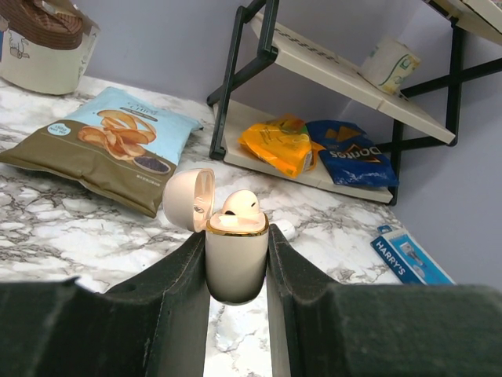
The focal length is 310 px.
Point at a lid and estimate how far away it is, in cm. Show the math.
Position in the image: (189, 192)
Edges: (188, 170), (188, 229)
Span in the image = 229 - 170 = 59 px
Actual span ~ 2.7 cm
Distance = focal length * actual span / span in the image = 310 * 2.7 / 59 = 14.2 cm
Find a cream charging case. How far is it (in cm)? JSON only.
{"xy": [236, 239], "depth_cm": 11.6}
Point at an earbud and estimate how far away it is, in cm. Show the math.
Position in the image: (241, 203)
Edges: (224, 203), (258, 203)
Span in the image = 258 - 224 = 34 px
Actual span ~ 1.5 cm
Distance = focal length * actual span / span in the image = 310 * 1.5 / 34 = 13.7 cm
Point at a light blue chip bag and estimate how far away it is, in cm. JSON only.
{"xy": [119, 145], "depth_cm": 44.3}
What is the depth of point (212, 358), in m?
0.33
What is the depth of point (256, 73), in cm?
52.1
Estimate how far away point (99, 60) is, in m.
0.60
